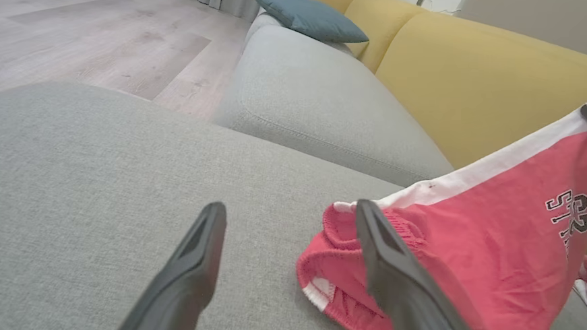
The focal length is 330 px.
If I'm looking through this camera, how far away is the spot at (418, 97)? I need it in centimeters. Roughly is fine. 115
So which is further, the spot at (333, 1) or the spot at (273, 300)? spot at (333, 1)
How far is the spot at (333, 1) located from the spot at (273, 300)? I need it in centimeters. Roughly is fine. 279
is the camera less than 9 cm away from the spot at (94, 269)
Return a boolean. false
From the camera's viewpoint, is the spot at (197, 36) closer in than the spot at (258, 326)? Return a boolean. false
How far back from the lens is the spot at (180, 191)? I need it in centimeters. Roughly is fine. 28
